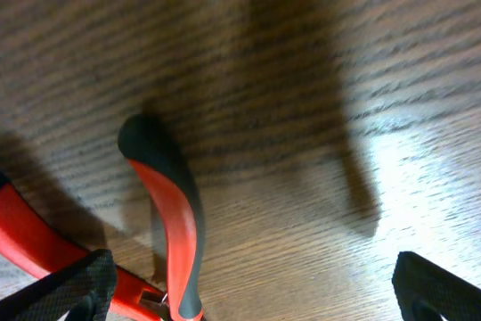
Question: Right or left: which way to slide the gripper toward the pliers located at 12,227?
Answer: left

